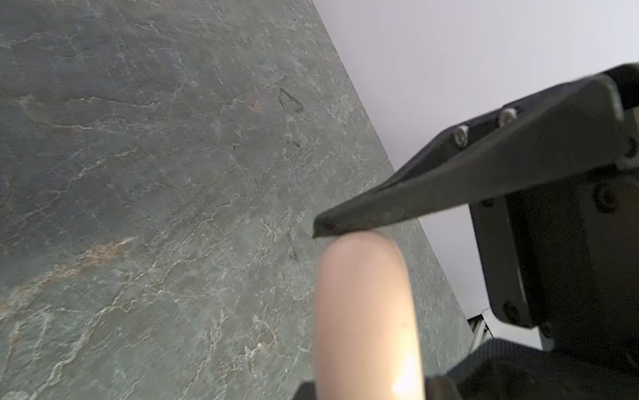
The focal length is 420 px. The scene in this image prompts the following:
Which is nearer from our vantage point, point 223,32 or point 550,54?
point 223,32

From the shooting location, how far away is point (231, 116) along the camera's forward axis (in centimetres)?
43.7

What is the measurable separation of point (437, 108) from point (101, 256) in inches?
23.73

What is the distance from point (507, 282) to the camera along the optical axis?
0.149 meters

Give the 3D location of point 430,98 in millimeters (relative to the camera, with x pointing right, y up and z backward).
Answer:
(205, 173, -742)

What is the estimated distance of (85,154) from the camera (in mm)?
301

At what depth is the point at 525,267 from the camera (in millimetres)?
143

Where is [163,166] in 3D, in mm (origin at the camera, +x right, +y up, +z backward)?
(-119, 26, -347)

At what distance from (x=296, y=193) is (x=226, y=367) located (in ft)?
0.645

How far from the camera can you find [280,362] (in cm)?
35.8

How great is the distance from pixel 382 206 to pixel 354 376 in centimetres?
3.6

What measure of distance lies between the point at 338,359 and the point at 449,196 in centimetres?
4.3

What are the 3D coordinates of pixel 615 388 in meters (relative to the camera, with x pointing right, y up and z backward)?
(0.078, -0.046, -0.108)

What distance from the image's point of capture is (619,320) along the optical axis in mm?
113

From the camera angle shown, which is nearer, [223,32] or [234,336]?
[234,336]

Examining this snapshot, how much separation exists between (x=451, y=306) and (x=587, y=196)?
1.960ft

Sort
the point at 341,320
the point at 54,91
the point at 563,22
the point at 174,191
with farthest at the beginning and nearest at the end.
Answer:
1. the point at 563,22
2. the point at 174,191
3. the point at 54,91
4. the point at 341,320

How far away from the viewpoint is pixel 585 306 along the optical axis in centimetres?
12.8

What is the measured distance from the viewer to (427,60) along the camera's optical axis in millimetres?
734

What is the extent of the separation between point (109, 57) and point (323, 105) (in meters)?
0.318

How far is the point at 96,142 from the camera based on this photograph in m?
0.311

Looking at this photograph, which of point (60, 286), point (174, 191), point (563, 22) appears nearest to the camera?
point (60, 286)

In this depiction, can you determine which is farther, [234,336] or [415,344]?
[234,336]
